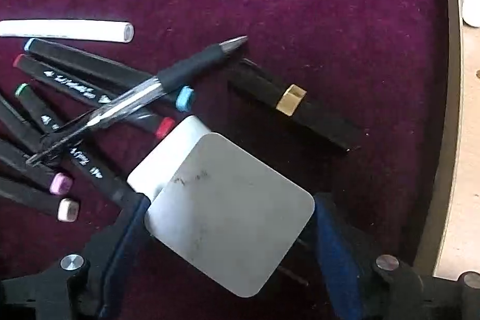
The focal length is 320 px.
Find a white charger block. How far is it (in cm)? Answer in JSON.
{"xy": [223, 210], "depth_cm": 10.9}
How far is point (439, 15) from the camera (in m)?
0.18
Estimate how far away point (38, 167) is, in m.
0.17
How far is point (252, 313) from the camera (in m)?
0.14
